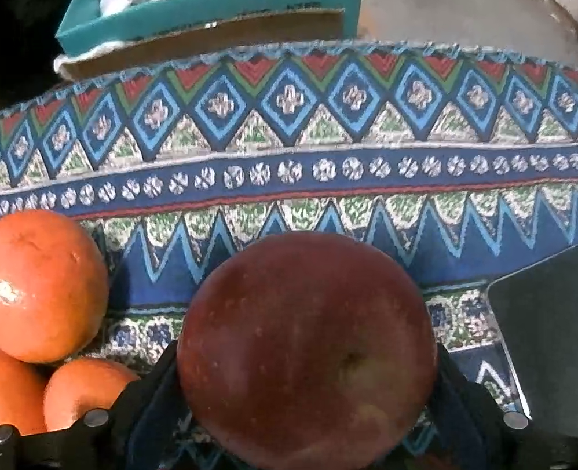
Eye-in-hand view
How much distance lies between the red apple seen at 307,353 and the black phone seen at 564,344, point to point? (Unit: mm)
The distance is about 128 millimeters.
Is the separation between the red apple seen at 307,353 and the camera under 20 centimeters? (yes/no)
yes
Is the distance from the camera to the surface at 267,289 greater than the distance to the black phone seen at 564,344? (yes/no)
no
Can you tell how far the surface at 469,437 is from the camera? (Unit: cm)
Estimated at 6.7 centimeters.
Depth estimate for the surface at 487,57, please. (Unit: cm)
It's 18.1 centimeters away.
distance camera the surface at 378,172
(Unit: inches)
About 6.7 inches from the camera.
